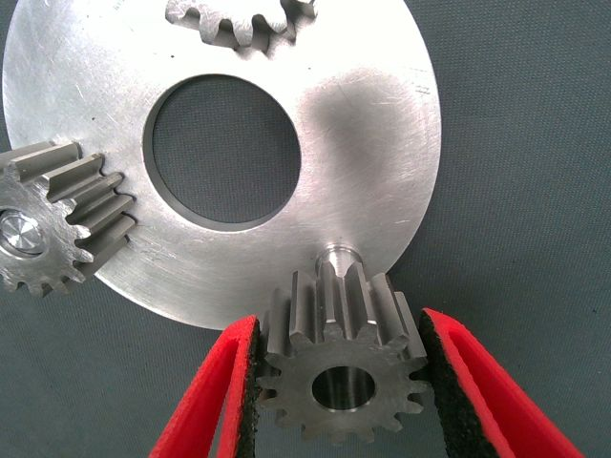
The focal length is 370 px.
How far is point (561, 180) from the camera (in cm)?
12.4
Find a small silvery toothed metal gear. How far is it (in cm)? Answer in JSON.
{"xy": [64, 223], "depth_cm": 9.8}
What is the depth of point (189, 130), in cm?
12.0
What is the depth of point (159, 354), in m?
0.159
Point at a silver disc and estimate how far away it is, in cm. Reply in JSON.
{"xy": [94, 66], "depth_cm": 10.7}
